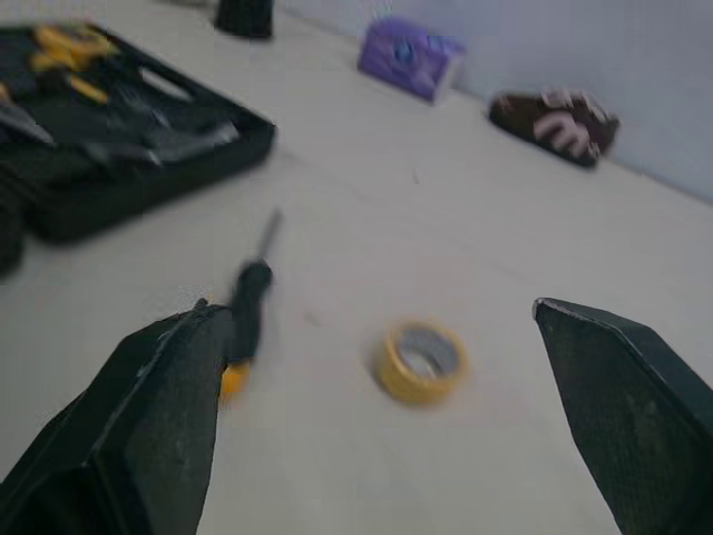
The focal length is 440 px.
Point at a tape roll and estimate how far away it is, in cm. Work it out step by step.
Location: (425, 359)
Edges: (383, 348), (461, 379)
Size in the image = √((461 - 383)² + (379 - 348)²) = 84 px
Physical size ≈ 3.9 cm
Depth = focal length · physical size / size in the image = 440 · 3.9 / 84 = 20.4 cm
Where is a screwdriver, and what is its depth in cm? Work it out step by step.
Location: (253, 284)
Edges: (230, 301), (261, 308)
Size in the image = √((261 - 230)² + (308 - 301)²) = 32 px
Physical size ≈ 1.5 cm
Depth = focal length · physical size / size in the image = 440 · 1.5 / 32 = 20.6 cm
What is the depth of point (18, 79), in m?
0.291
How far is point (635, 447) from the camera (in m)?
0.067
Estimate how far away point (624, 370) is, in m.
0.069
